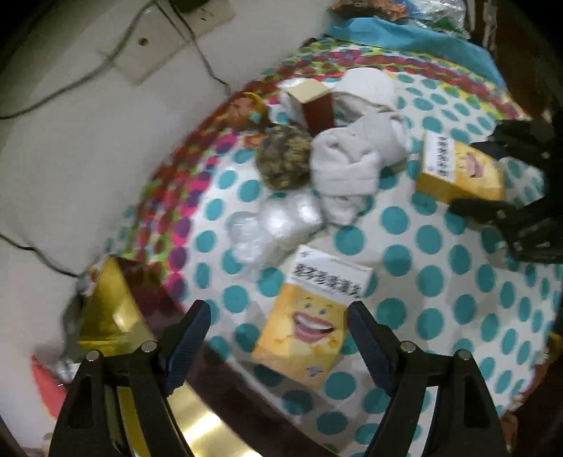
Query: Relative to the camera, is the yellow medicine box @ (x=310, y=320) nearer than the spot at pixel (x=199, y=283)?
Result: yep
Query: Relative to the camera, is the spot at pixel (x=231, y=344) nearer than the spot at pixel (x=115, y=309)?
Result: yep
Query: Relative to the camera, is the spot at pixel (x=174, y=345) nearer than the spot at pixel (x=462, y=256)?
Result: yep
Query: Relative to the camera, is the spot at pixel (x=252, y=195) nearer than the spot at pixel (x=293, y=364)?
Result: nope
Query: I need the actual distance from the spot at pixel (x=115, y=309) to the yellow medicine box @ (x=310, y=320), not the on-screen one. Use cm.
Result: 24.5
